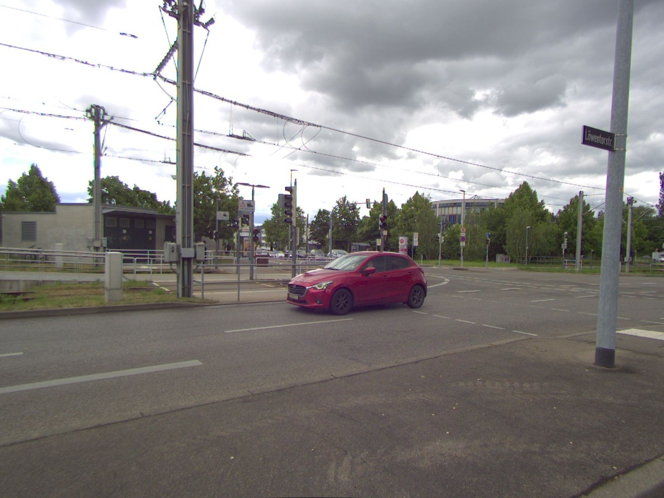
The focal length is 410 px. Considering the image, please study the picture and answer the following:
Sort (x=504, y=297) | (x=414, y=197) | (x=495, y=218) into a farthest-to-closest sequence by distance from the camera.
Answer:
(x=414, y=197) → (x=495, y=218) → (x=504, y=297)

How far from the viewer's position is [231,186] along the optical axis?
3340 cm

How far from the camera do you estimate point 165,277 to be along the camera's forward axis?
16.0 meters

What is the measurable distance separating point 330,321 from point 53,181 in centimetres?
4424

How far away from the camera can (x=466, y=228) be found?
57.4m

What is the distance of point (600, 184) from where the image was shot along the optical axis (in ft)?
17.3

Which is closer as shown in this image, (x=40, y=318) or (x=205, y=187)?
(x=40, y=318)

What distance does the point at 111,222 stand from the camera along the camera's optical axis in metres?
27.0

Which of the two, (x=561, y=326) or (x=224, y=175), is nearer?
(x=561, y=326)

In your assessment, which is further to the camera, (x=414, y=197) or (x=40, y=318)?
(x=414, y=197)

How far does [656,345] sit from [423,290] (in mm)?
5273

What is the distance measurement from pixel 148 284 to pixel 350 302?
28.0 ft

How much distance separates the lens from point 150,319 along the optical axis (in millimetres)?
7985

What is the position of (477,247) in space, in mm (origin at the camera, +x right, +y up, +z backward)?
(19455, 118, -55747)

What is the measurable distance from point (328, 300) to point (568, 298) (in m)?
8.51

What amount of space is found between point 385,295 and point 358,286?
895mm

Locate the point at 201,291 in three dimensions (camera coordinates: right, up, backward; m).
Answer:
(-4.13, -1.29, -12.69)

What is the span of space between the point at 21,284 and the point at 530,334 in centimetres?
1524

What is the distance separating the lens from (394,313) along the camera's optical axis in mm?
9566

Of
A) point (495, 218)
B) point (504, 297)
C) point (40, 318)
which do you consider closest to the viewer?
point (40, 318)

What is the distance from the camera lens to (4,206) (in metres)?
32.7

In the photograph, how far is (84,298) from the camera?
980 cm

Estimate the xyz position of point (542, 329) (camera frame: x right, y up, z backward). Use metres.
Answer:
(3.99, -1.47, -7.94)
